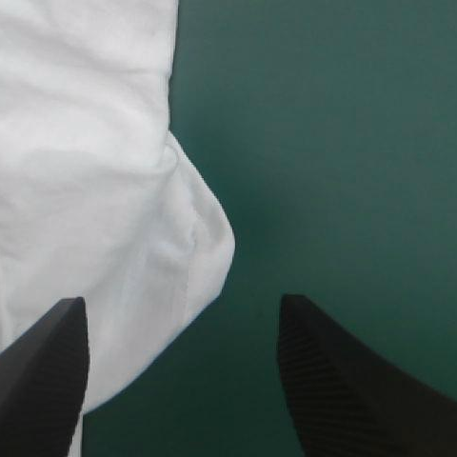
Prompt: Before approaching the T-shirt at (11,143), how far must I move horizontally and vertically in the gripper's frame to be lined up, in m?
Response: Move 0.066 m to the left and 0.030 m up.

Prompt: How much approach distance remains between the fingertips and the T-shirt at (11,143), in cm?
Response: It's 8.2 cm.

